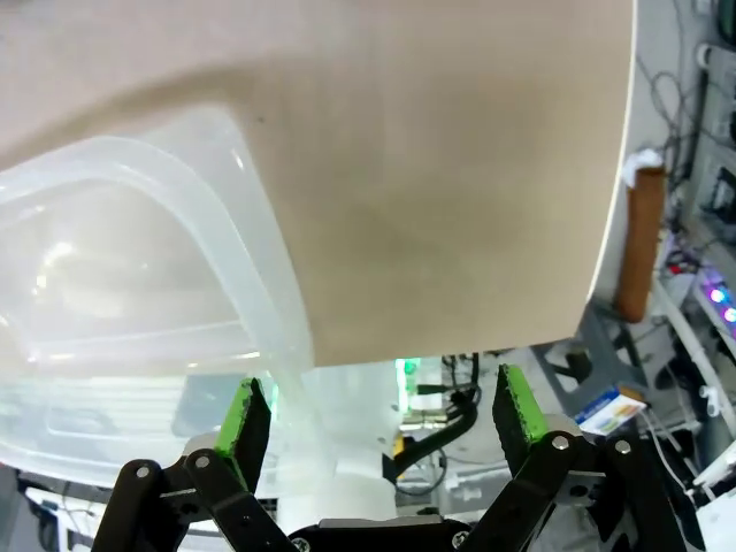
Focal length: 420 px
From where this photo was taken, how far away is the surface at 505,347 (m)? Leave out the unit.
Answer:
0.285
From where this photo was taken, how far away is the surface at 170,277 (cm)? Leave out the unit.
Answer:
23.7
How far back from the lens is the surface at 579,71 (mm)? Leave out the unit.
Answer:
162
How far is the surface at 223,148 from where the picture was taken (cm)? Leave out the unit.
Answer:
18.6
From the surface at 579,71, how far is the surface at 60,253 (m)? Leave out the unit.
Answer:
0.318
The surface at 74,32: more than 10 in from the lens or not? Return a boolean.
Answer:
false
